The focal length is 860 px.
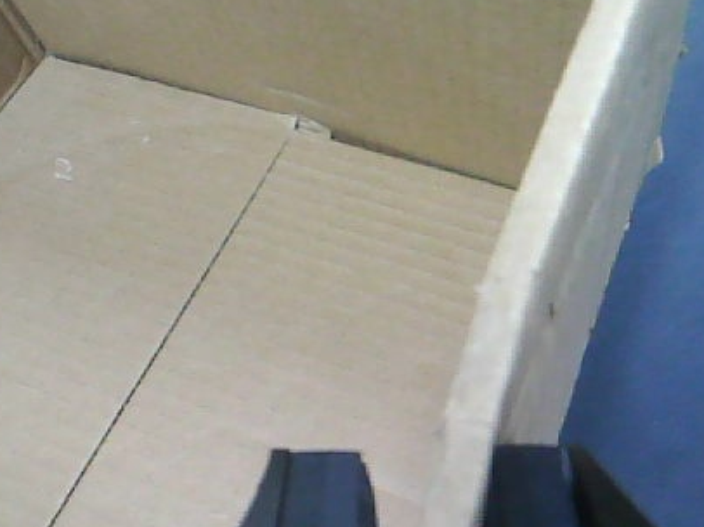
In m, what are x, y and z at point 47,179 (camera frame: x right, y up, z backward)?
(-0.131, 0.036, -0.384)

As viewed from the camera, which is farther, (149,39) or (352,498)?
(149,39)

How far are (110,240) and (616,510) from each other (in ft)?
0.993

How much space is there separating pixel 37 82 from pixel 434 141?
19.8 centimetres

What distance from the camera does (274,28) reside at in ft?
1.059

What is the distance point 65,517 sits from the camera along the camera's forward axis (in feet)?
1.007

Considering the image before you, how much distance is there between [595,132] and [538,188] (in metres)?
0.012

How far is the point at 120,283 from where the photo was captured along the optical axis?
0.350 m

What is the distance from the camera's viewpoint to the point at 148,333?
337 millimetres

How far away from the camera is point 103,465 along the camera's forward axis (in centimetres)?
31.4

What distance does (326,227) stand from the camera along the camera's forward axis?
0.343 m

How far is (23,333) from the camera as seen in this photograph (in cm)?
34.9

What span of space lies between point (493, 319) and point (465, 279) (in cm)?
23.2

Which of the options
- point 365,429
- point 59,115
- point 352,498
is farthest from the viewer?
point 59,115

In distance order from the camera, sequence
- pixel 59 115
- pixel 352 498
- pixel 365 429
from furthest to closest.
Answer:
pixel 59 115
pixel 365 429
pixel 352 498

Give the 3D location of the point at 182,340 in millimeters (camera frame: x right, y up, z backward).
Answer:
(-64, -29, -331)

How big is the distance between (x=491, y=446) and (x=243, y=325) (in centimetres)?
24.1

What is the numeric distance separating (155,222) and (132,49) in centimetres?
8.0

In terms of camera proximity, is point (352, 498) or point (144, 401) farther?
point (144, 401)

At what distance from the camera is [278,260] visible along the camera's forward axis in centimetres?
34.0

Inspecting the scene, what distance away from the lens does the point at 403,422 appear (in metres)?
0.297

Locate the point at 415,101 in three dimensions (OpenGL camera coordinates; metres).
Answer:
(0.024, 0.061, -0.320)

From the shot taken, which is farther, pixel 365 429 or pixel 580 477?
pixel 365 429
